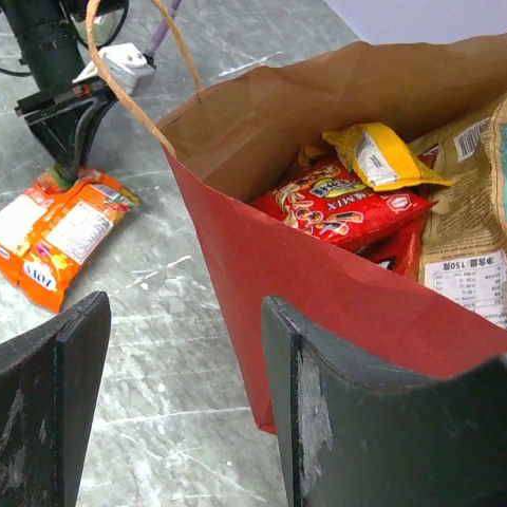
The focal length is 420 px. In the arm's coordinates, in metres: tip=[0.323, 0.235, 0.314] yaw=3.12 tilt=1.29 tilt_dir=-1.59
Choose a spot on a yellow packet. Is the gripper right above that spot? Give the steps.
Yellow packet: at (373, 152)
Going straight down, the gripper lands at: (201, 382)
Error right in the picture ≈ 0.148 m
Error up in the picture ≈ 0.175 m
Picture right, in the arm's axes = (cos(yaw), sin(yaw)) = (cos(3.12), sin(3.12)) = (-1.000, 0.022)
Picture up, in the arm's axes = (-sin(yaw), cos(yaw)) = (-0.022, -1.000)
Move = error right · picture right + error up · picture up = 0.148 · (-1.000, 0.022) + 0.175 · (-0.022, -1.000) = (-0.152, -0.172) m
Target = tip + move = (0.323, 0.235) + (-0.152, -0.172) = (0.171, 0.063) m
Distance to move = √((-0.152)² + (-0.172)²) = 0.230 m
Lined up (within 0.02 m)? 0.230 ≥ 0.02, so no
